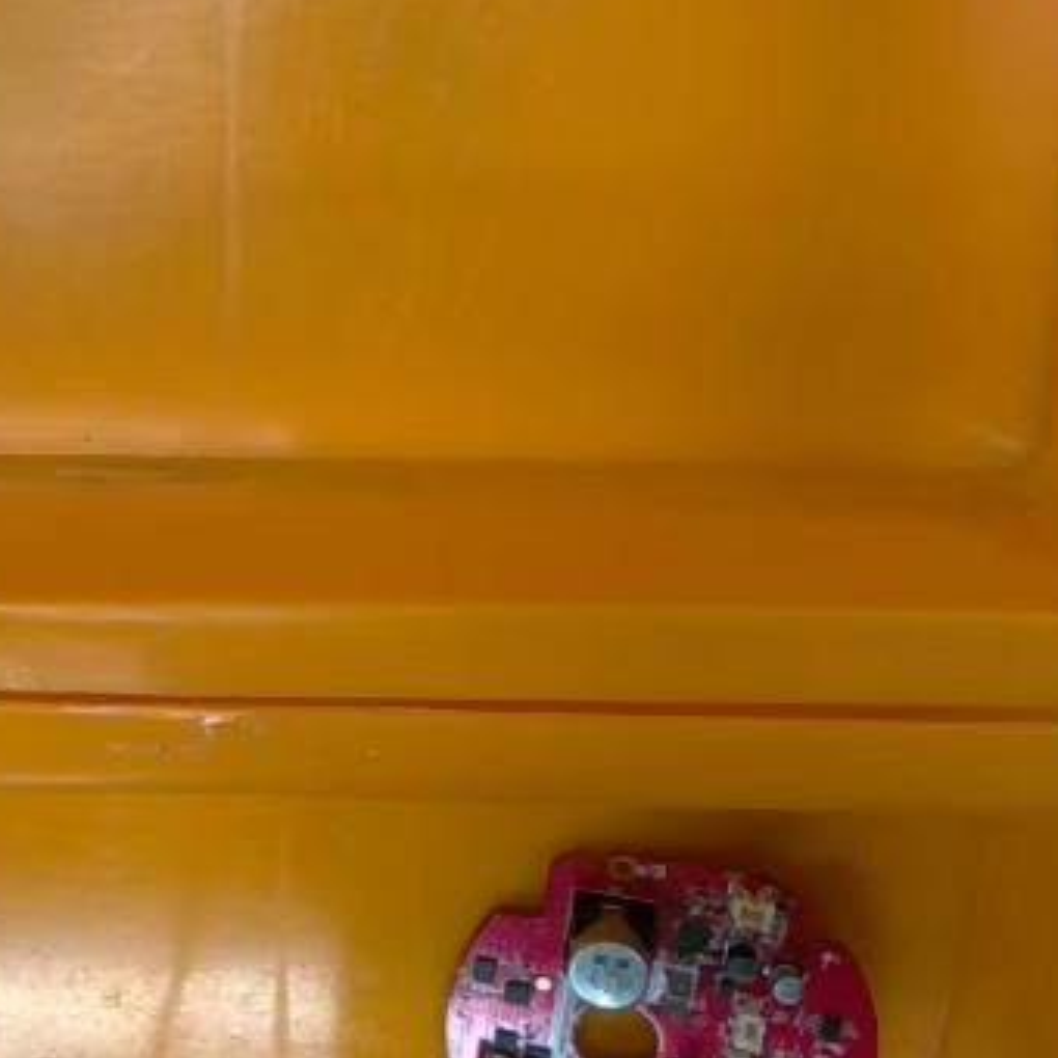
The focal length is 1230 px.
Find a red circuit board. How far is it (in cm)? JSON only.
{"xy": [723, 972], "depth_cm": 25.3}
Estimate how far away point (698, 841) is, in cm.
25.8
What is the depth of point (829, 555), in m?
0.195
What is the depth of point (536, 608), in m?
0.176
